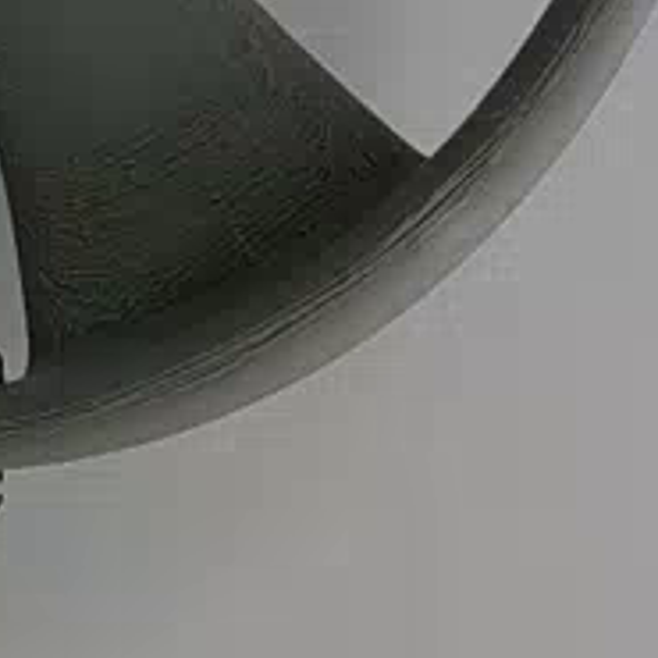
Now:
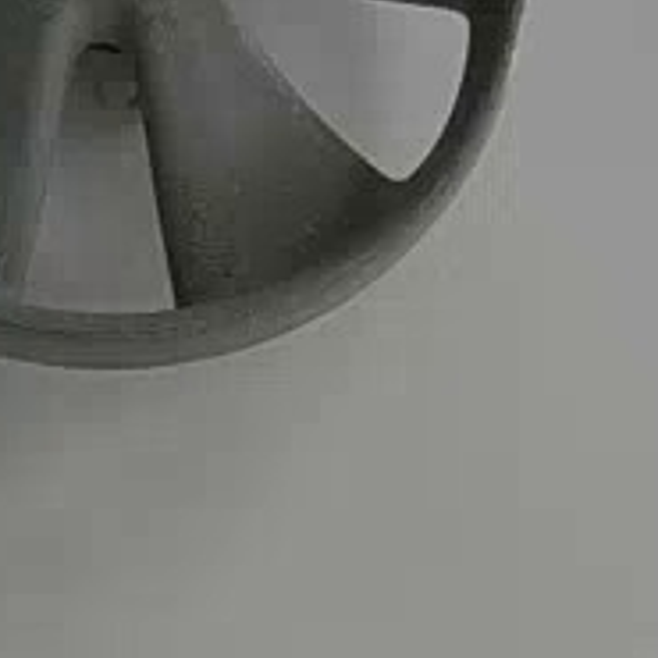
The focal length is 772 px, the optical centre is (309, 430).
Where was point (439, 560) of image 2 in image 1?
out of view
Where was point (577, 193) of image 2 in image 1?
out of view
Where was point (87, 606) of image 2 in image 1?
out of view
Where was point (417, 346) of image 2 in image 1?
[439, 379]
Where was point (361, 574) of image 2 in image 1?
out of view
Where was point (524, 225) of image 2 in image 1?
[624, 208]
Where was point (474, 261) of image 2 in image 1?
[540, 257]
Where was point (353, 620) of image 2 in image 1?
out of view
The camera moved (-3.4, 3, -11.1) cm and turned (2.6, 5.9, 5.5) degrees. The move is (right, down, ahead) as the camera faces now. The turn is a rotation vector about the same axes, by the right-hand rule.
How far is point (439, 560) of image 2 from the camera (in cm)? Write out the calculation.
Match in image 1: out of view, so can't triangulate
Depth ≈ 34.0 cm
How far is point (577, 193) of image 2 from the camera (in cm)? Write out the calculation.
Match in image 1: out of view, so can't triangulate
Depth ≈ 35.7 cm
